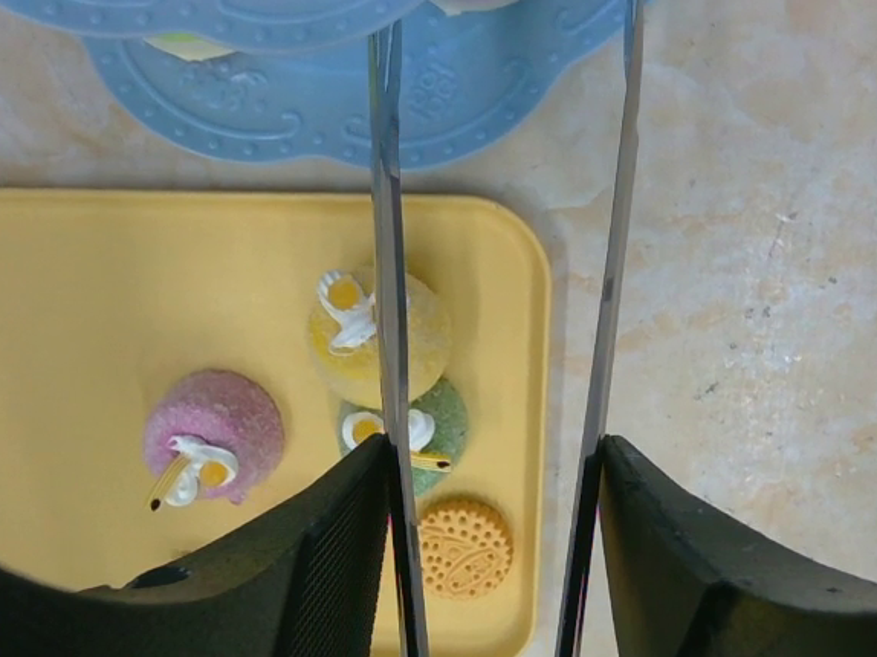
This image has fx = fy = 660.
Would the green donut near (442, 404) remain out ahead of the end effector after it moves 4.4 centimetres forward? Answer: Yes
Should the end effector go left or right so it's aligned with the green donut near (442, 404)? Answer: Left
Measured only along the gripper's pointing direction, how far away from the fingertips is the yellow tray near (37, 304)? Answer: 12.0 centimetres
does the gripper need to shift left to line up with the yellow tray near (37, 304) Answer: Yes
